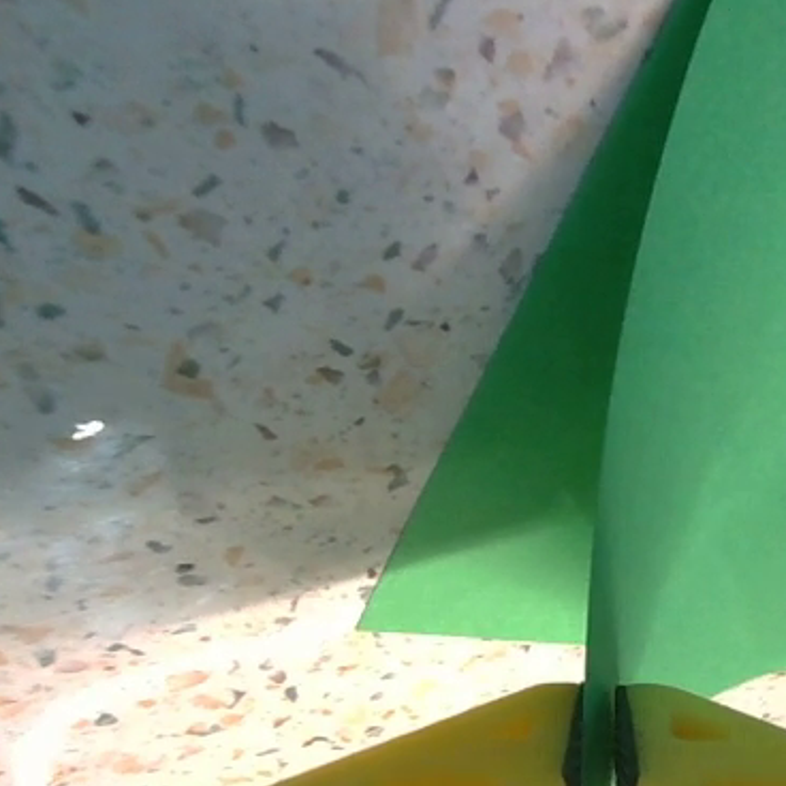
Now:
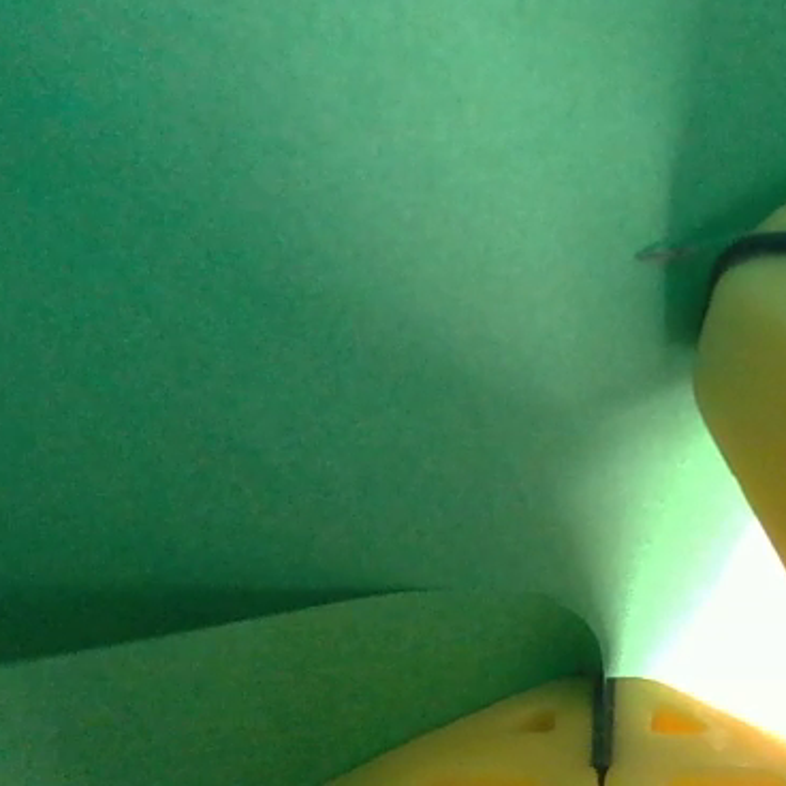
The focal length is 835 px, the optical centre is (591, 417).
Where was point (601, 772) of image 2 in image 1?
on the gripper
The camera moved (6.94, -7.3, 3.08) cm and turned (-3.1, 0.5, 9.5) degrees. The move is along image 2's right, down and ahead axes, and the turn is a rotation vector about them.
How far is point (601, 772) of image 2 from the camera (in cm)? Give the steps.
Match in image 1: it moves with the camera, so can't triangulate
Estimated depth ~ 6.9 cm
